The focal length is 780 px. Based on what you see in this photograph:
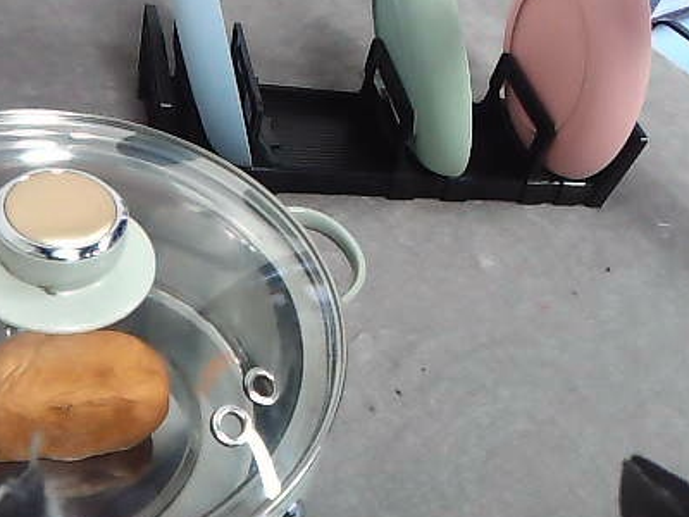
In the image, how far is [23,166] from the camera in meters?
0.390

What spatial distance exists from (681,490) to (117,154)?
0.352 meters

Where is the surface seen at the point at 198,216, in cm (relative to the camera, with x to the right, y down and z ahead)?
(-7.8, -2.2, 41.7)

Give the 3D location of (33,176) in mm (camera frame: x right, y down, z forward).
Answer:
(-116, -30, 295)

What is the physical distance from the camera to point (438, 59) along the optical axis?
1.802ft

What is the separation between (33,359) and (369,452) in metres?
0.217

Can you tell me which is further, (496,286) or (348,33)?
(348,33)

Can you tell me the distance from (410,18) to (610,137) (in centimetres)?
19.3

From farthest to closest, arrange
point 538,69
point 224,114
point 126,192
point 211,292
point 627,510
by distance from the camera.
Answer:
point 538,69 > point 224,114 > point 211,292 > point 126,192 > point 627,510

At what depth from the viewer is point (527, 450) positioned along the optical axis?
20.22 inches

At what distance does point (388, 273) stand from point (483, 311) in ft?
0.255

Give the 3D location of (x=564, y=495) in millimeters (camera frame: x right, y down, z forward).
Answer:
(141, 152, 498)

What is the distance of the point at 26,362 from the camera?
35.0 centimetres

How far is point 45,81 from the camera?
63.6cm

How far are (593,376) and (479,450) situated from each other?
12.7 centimetres

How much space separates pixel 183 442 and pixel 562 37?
1.409 ft

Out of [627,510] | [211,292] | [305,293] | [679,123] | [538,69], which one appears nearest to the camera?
[627,510]

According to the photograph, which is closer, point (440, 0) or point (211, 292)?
point (211, 292)

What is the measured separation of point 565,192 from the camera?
70.0 centimetres

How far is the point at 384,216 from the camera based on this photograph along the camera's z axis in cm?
63.7

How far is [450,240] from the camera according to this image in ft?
2.098

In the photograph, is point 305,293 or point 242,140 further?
point 242,140

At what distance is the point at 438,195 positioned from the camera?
66.7cm
